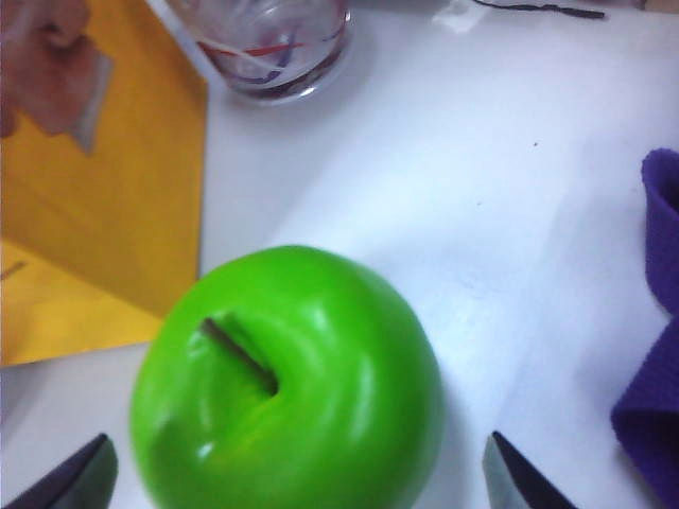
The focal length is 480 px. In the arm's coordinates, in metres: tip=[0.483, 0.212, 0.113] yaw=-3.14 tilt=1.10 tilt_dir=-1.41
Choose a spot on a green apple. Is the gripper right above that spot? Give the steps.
Green apple: pixel (288, 383)
Going straight down, the gripper lands at: (310, 445)
Offset right in the image ~ -0.006 m
Offset up in the image ~ 0.013 m
Image right, in the arm's axes = (cos(yaw), sin(yaw)) = (cos(-3.14), sin(-3.14)) = (-1.000, -0.002)
Image up, in the arm's axes = (-sin(yaw), cos(yaw)) = (0.002, -1.000)
Move = offset right * image right + offset up * image up = -0.006 * (-1.000, -0.002) + 0.013 * (0.002, -1.000) = (0.006, -0.013) m
New position = tip + move = (0.483, 0.212) + (0.006, -0.013) = (0.489, 0.199) m
Length of the move = sqrt(0.006**2 + (-0.013)**2) = 0.014 m
Lined up (within 0.02 m)? 0.014 < 0.02, so yes
